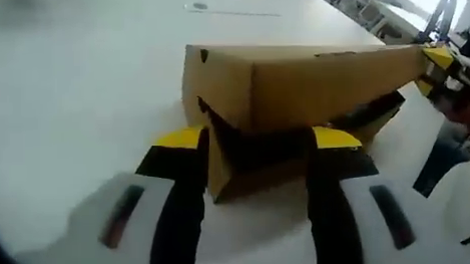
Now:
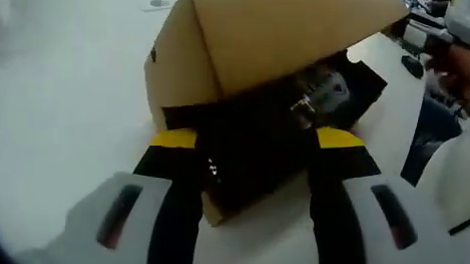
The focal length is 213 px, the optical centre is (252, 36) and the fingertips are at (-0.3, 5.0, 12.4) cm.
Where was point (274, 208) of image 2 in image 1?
[278, 198]
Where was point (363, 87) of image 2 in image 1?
[381, 101]
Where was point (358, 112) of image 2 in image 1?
[375, 122]
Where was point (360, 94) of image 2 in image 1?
[376, 105]
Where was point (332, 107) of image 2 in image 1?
[345, 114]
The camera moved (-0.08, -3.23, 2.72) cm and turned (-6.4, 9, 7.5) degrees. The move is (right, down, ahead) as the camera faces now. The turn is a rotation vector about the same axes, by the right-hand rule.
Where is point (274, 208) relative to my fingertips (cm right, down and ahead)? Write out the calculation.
Same point in image 1: (278, 198)
Lens distortion: too large to triangulate
Estimated depth ≈ 17.8 cm
Right of the camera ≈ 2.4 cm
Down from the camera ≈ 19.0 cm
From the fingertips = (right, down, depth) − fingertips = (2.4, 19.0, 17.8) − (-0.3, 5.0, 12.4) = (2.7, 14.0, 5.4) cm
Between the fingers? no
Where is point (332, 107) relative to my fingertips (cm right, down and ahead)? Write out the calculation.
Same point in image 1: (345, 114)
Lens distortion: significant, but it mostly cancels in the depth
Without the rotation = (345, 114) rotated by (6.4, -9, -7.5) degrees = (312, 75)
Disparity in y = 75 − 107 = -32 px
Pixels from centre = 75 − 36 = 39 px
Depth = (focal length × move down − pixels from centre × move ahead) ÷ disparity = (213 × (-3.23) − 39 × 2.72) ÷ (-32) = (-687.99 − 106.08) ÷ (-32) = -794.07 ÷ (-32) = 24.8 cm
Right of the camera ≈ 10.2 cm
Down from the camera ≈ 9.1 cm
From the fingertips = (right, down, depth) − fingertips = (10.2, 9.1, 24.8) − (-0.3, 5.0, 12.4) = (10.5, 4.1, 12.4) cm
Between the fingers? no
